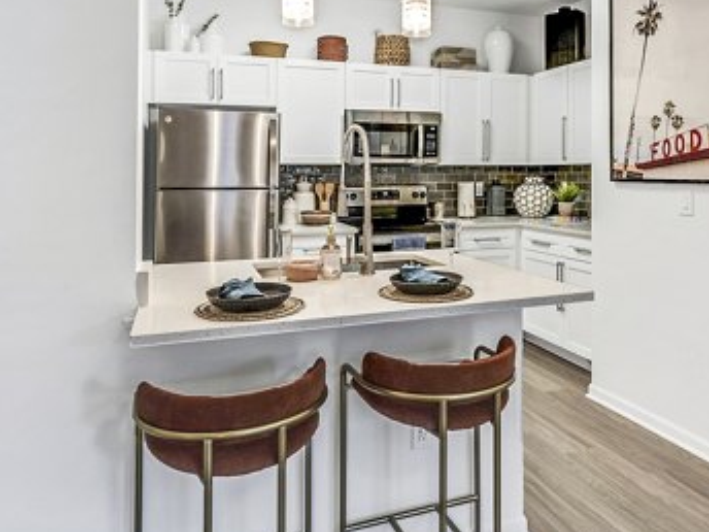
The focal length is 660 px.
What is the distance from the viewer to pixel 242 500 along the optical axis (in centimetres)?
203

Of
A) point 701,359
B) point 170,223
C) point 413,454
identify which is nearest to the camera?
point 413,454

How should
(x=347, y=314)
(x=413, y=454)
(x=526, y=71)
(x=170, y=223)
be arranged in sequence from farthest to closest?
(x=526, y=71) > (x=170, y=223) > (x=413, y=454) > (x=347, y=314)

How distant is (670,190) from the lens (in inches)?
116

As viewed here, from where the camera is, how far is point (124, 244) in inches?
73.3

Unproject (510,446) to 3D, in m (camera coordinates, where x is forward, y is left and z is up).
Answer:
(2.23, -0.53, -0.61)

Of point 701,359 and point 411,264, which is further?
point 701,359

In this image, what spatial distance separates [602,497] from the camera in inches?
99.7

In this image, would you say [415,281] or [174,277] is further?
[174,277]

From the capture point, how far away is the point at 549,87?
4955 millimetres

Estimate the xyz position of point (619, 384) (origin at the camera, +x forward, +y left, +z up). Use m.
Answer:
(3.39, -1.41, -0.63)

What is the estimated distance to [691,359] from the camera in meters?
2.87

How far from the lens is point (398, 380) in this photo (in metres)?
1.74

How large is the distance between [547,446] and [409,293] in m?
1.51

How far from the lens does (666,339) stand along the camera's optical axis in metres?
3.02

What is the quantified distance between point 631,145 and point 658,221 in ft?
1.38

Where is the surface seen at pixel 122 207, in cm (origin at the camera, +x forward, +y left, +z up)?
(185, 60, 16)

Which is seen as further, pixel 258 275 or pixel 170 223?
pixel 170 223

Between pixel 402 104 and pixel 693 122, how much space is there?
254 cm

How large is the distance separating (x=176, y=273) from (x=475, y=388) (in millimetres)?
1296

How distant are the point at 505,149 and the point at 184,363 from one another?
3.91m

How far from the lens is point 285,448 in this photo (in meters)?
1.67

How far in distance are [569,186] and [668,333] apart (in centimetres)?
209
